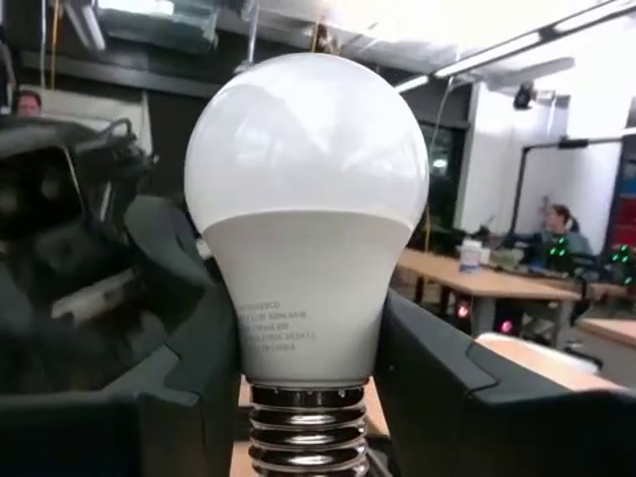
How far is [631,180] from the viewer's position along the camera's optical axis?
15.665 feet

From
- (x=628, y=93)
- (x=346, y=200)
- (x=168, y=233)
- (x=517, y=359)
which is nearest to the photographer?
(x=346, y=200)

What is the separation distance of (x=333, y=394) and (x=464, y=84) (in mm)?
5413

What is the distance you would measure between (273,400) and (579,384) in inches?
50.75

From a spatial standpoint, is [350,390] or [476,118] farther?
[476,118]

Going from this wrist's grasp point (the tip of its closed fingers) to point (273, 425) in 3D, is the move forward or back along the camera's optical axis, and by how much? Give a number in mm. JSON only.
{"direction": "back", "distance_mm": 23}

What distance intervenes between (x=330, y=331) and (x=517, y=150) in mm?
5393

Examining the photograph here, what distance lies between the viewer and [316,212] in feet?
0.270

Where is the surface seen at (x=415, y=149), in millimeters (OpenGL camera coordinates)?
(20, 18, -91)

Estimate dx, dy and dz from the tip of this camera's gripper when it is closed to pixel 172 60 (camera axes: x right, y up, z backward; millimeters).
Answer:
(-1425, 1767, -3989)

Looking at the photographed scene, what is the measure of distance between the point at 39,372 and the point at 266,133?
12.6cm

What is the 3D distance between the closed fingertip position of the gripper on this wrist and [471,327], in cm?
285.9

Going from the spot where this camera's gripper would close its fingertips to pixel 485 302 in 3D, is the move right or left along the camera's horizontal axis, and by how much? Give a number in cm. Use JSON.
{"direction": "right", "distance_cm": 94.9}

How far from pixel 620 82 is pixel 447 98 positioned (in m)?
1.619

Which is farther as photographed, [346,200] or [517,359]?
[517,359]

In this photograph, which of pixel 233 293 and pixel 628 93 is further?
pixel 628 93

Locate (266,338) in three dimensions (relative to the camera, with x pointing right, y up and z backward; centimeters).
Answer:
(-1.1, -2.0, -8.8)

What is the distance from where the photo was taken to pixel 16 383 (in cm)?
14.1

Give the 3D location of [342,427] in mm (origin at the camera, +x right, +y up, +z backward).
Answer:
(5, -38, -89)

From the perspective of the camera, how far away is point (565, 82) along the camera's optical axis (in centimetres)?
487.8

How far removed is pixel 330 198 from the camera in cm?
8.2

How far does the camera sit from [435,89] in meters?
4.947

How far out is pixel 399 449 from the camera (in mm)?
88

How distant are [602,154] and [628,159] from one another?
1.302 ft

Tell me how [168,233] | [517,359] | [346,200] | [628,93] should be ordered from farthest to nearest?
[628,93], [517,359], [168,233], [346,200]

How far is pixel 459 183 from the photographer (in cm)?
495.5

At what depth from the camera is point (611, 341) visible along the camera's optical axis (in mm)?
1475
